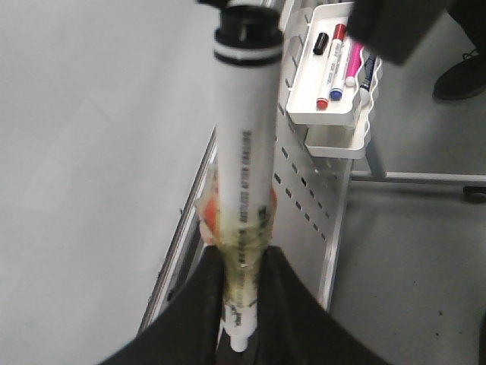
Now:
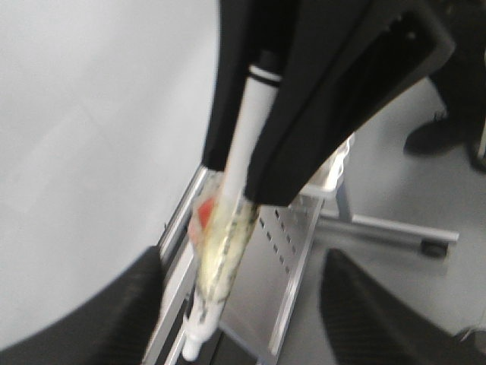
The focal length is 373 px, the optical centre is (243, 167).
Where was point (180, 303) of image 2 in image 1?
hidden
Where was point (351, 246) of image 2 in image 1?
[389, 204]
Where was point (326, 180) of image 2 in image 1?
[352, 140]
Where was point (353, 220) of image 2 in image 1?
[387, 176]
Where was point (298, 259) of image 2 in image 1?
[334, 224]
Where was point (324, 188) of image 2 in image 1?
[352, 148]
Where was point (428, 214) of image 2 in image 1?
[467, 160]
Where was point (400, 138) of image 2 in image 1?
[428, 86]
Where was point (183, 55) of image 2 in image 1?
[174, 25]
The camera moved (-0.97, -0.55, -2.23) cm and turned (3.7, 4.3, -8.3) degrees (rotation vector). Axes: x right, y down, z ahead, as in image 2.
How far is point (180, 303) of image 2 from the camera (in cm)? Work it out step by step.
In image 1: hidden, so can't triangulate
Depth ≈ 35.8 cm
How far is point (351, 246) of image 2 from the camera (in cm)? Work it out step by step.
In image 1: (389, 204)
Lens distortion: small
Corrected for the turn = (389, 204) rotated by (-3.7, -4.3, 8.3) degrees = (351, 246)
Shift in x = 351 - 351 = 0 px, too small to triangulate
Depth ≈ 112.7 cm
